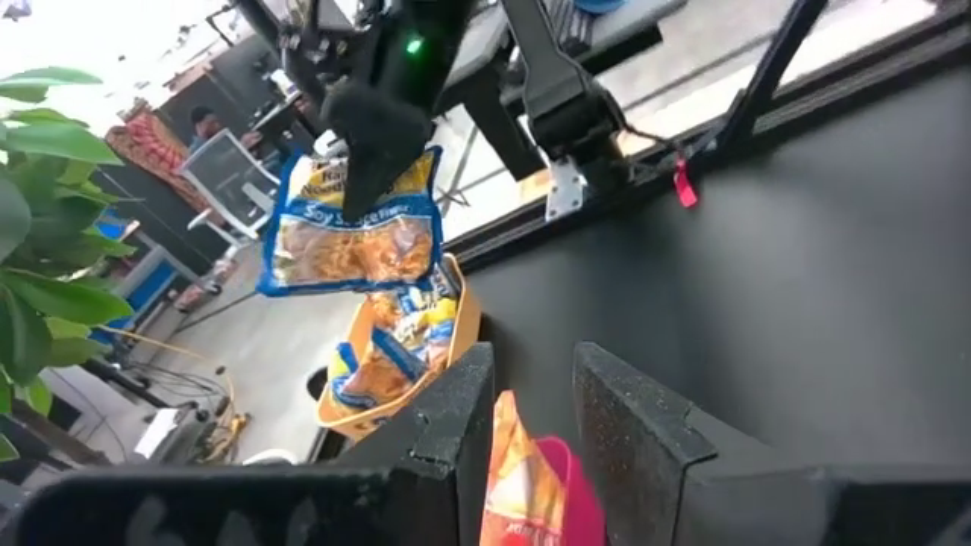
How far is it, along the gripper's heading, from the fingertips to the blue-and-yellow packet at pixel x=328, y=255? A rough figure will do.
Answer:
19 centimeters.
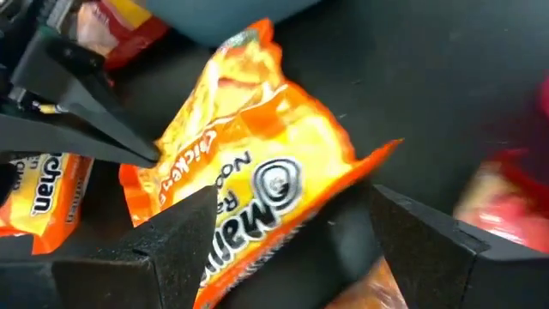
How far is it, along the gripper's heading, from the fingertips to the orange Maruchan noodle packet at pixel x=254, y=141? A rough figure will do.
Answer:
3 centimeters.
